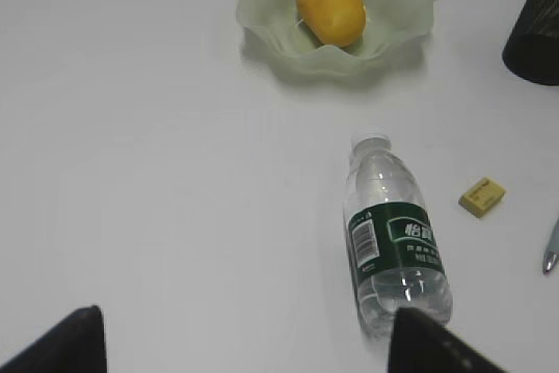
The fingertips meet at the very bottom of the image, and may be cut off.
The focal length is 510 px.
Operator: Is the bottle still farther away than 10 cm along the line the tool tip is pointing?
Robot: yes
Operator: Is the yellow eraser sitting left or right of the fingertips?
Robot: right
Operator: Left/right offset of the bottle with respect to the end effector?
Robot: right: 10.3 cm
